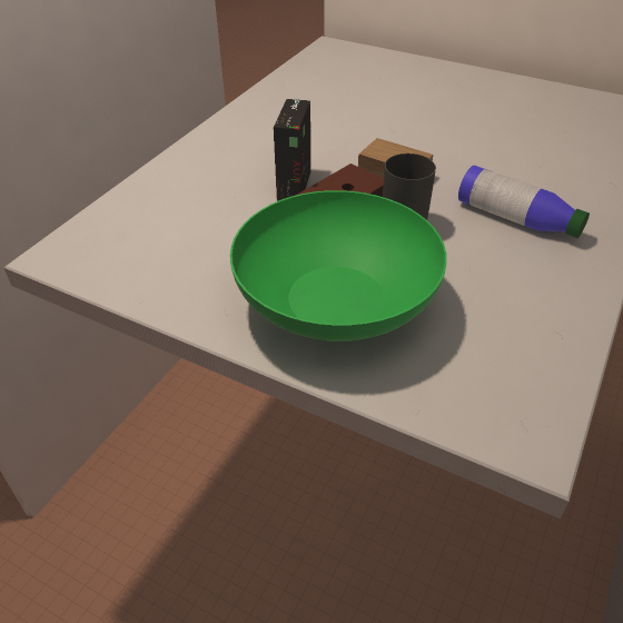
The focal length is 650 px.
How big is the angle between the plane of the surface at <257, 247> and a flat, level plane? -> ~53°
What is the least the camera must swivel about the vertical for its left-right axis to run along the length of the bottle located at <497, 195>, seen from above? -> ~38°
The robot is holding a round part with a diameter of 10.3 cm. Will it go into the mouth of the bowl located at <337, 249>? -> yes
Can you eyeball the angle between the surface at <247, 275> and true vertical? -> ~39°
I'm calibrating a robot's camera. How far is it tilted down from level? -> ~43°
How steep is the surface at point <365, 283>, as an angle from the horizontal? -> ~0°
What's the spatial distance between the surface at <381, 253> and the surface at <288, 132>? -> ~17.6 cm
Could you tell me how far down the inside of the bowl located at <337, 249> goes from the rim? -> ~6.0 cm
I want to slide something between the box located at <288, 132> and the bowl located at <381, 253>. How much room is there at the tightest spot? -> ~8.0 cm
